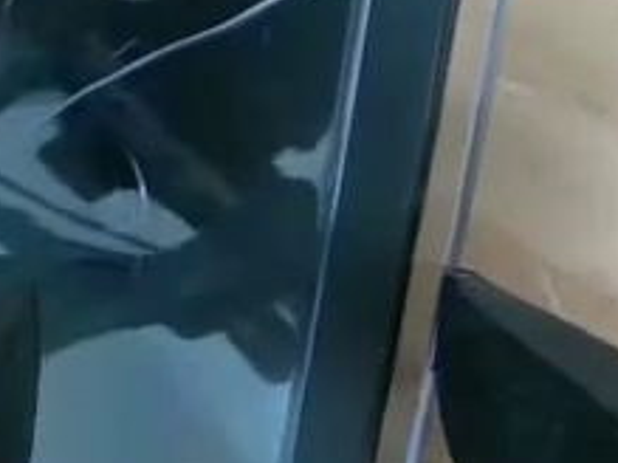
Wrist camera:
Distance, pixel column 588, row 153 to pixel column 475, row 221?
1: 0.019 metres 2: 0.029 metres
1
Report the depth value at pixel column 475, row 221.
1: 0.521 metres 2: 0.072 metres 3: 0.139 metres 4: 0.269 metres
3
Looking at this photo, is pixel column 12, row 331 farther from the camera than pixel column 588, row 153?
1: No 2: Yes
1
